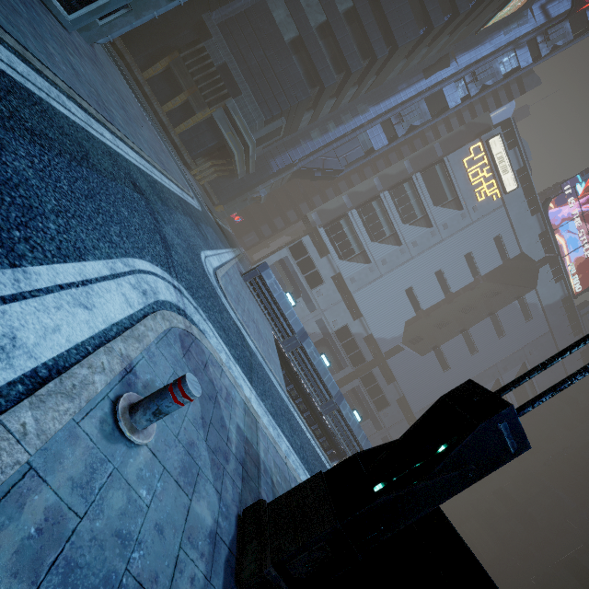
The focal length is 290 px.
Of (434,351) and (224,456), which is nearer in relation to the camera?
(224,456)

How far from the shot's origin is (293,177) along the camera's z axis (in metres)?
44.7

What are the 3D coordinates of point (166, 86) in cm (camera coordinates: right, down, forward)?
(-1107, -1797, 2539)

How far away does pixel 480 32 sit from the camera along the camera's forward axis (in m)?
37.0

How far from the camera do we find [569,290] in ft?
177

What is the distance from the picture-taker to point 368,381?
51.9 m

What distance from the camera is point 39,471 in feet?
5.32

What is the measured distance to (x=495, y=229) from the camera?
50531 mm

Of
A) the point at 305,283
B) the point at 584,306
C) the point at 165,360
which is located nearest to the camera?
the point at 165,360

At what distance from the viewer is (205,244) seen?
1246 cm

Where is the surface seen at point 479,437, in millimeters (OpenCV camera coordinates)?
(1778, 1372, 2824)

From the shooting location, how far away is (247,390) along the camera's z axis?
6.33 m

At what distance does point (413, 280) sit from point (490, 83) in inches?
1161

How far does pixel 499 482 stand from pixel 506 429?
238 feet

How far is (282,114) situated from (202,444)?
102 feet

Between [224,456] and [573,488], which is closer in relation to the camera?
[224,456]

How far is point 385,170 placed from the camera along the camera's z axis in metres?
49.3

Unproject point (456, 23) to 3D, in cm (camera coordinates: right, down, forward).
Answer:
(1644, -2744, 2981)

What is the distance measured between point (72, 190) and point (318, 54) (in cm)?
3123

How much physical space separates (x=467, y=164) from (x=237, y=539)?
5847cm

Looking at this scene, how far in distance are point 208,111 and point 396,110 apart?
89.6 ft

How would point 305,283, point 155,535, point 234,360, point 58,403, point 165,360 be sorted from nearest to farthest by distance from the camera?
point 58,403 → point 155,535 → point 165,360 → point 234,360 → point 305,283

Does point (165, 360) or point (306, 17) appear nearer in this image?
point (165, 360)
